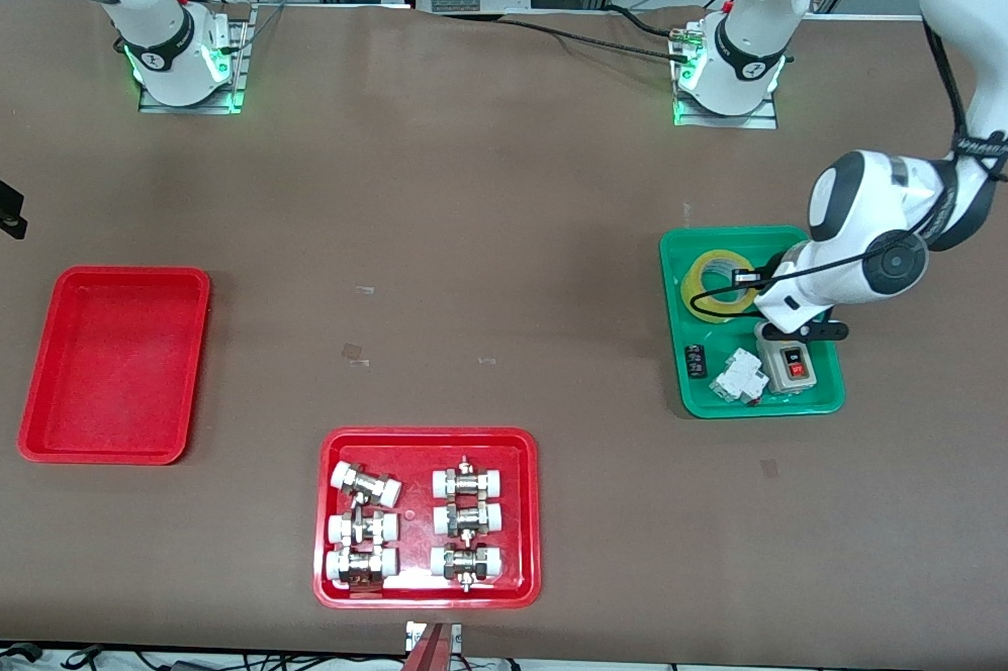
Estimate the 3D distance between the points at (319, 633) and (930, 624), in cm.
89.9
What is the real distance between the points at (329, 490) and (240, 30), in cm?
94.1
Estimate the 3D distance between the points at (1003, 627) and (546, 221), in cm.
93.1
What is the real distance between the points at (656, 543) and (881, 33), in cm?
112.2
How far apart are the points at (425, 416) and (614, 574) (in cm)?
37.6
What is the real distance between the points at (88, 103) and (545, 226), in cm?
91.3
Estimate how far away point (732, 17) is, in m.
1.101
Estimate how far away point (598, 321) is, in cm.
112.7
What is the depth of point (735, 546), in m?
1.004
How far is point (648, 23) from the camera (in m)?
1.292
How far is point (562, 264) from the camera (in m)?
1.162
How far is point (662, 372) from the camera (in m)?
1.095
